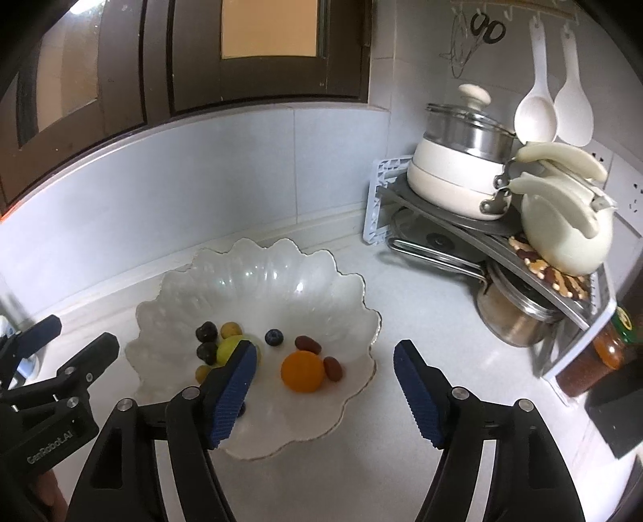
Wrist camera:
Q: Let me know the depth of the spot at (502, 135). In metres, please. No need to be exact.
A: approximately 0.23 m
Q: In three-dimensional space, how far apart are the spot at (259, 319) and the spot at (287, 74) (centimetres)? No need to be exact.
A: approximately 39 cm
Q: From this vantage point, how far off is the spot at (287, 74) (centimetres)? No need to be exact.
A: approximately 31 cm
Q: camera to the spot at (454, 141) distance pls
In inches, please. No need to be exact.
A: approximately 10 in
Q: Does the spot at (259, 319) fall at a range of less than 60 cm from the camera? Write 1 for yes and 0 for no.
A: 1
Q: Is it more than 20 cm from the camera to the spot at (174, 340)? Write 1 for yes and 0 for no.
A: 1
